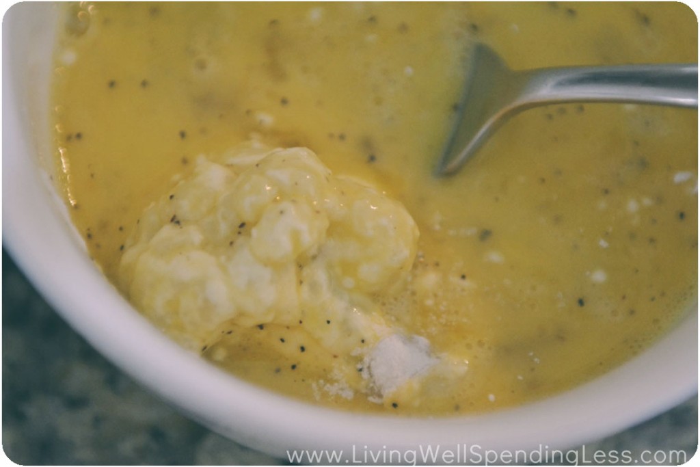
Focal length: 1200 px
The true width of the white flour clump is 1.3 centimetres.
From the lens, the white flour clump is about 23.0 centimetres away.
